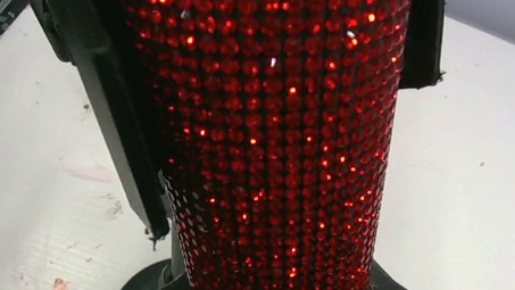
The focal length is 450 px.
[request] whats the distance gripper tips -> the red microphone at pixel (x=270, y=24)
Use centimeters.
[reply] about 10.3 cm
